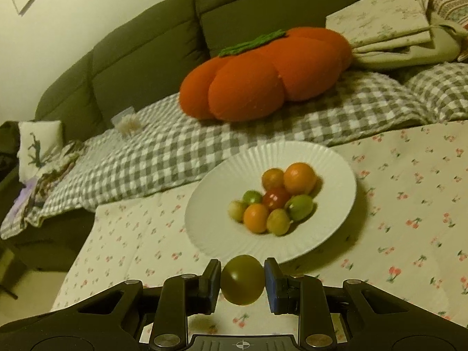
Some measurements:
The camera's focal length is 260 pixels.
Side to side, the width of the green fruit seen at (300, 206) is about 3.2 centimeters.
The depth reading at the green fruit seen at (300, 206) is 27.4 centimeters.
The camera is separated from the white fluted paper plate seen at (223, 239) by 29.3 centimeters.
